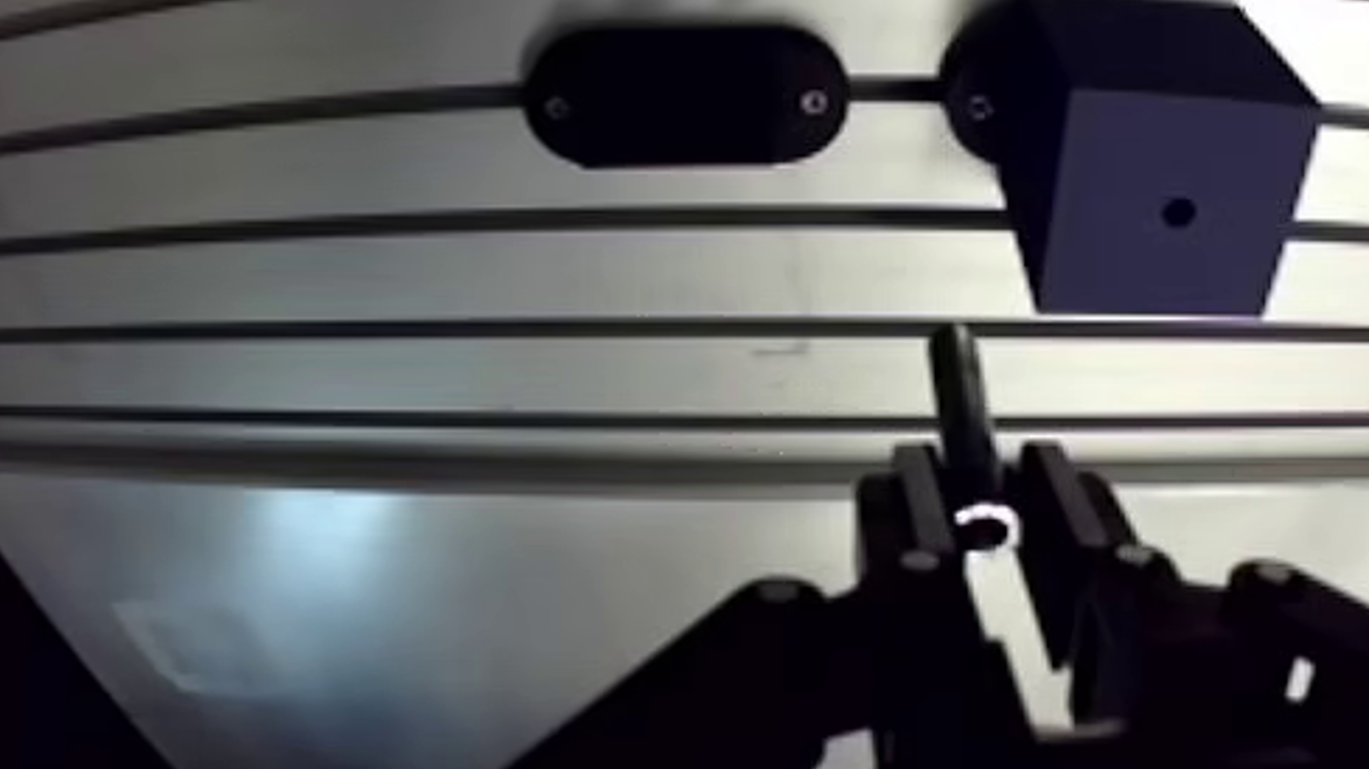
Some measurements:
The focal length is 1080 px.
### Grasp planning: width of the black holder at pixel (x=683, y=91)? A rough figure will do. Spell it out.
Two inches

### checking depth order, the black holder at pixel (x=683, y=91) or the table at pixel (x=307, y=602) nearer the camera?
The black holder

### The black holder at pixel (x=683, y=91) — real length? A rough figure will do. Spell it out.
Four inches

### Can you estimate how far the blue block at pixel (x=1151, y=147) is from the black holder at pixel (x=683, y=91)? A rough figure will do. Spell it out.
Six inches

